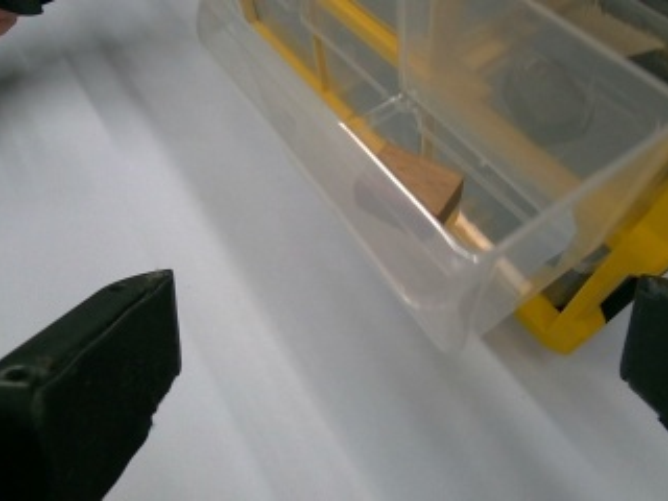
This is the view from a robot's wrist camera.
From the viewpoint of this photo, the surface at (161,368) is 8.2cm away.
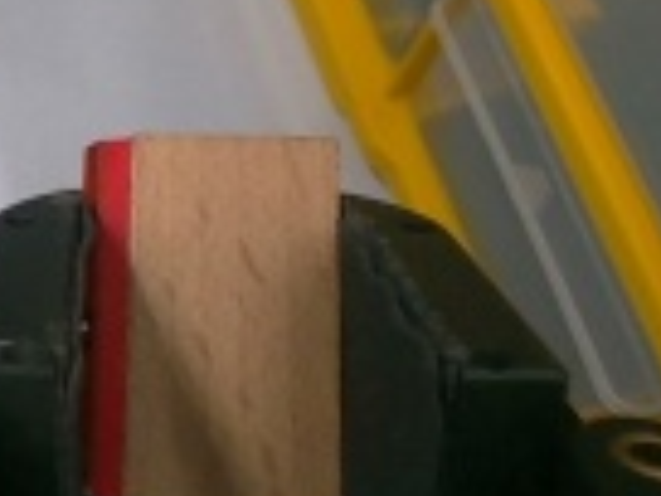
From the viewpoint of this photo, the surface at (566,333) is 30.1cm away.
